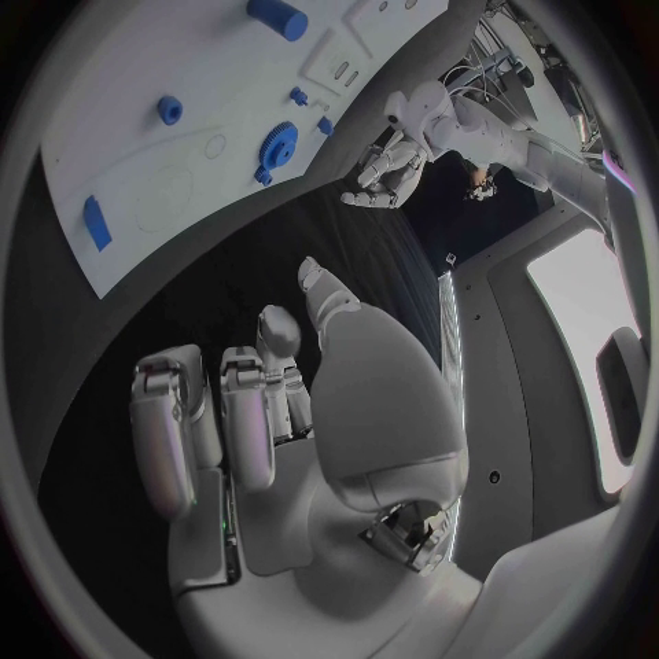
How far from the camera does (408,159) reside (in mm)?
254

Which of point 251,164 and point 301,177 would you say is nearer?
point 251,164

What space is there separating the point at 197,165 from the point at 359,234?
3.508 feet

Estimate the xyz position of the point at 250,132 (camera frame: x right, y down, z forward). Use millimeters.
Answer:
(-80, -173, 152)

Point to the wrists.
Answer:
(418,536)

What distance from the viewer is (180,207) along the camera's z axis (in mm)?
151

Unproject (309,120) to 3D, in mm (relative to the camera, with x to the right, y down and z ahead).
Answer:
(-21, -250, 210)

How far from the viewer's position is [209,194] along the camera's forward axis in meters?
0.178

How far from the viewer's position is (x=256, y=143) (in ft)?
0.570

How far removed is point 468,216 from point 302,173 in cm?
341.8

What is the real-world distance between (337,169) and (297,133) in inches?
16.23

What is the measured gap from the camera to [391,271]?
51.85 inches

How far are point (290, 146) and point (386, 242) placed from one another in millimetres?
1376

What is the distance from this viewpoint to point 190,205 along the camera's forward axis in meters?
0.162

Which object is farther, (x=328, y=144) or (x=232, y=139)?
(x=328, y=144)

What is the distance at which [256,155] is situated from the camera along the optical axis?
0.194m

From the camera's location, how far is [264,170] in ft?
0.721
